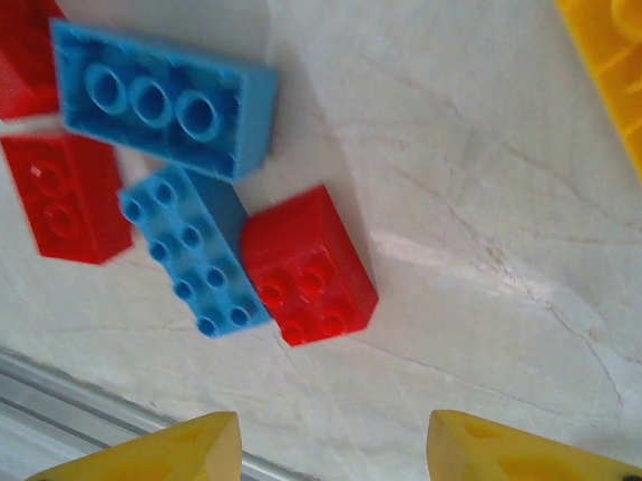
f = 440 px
Question: Starting at the blue lego @ x=192, y=251 in the picture, which horizontal direction leads toward the red lego @ x=310, y=266, right or left?
A) right
B) left
Answer: A

Question: To put the red lego @ x=310, y=266 on the opposite side of the blue lego @ x=192, y=251 in the camera's view, should it be moved right or left?
A) right
B) left
Answer: B

